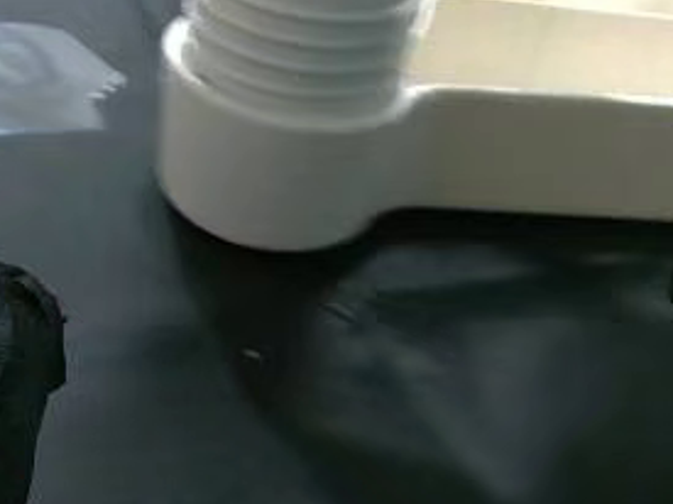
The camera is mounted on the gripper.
**Question:** Give me the depth of pixel x=223, y=170. Measure in inches. Roughly is fine.
**Answer:** 8

**Question:** How far back from the lens is pixel x=179, y=248 (inches)? Roughly is fine.
**Answer:** 8

**Question:** From this vantage point, how far off is pixel x=387, y=319 (inches)? Roughly is fine.
**Answer:** 8

**Question:** What is the Euclidean distance between pixel x=387, y=319 and pixel x=179, y=248 (inches)? Roughly is fine.
**Answer:** 2

**Question:** How far into the scene is pixel x=248, y=150, counting from the camera (inches)? Roughly is fine.
**Answer:** 8

